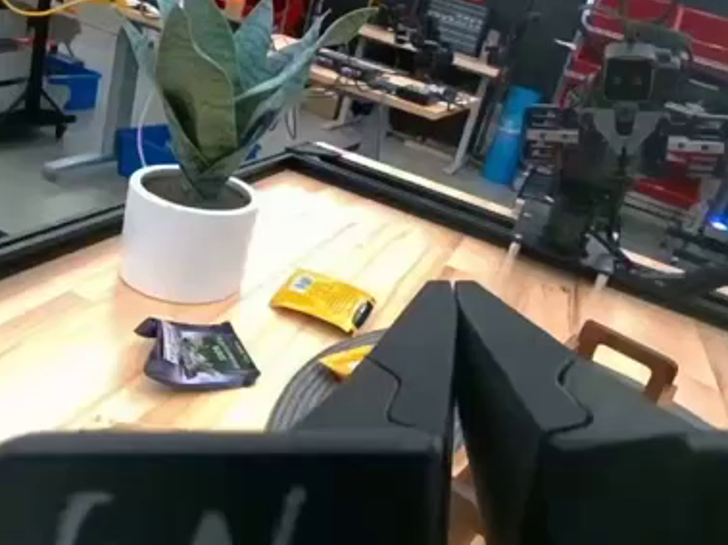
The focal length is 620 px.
Is the white plant pot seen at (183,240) located at the right of the gripper, in this picture? Answer: no
How much more must the gripper move forward for its fingers to be level with the white plant pot? Give it in millimetres. Answer: 301 millimeters or so.
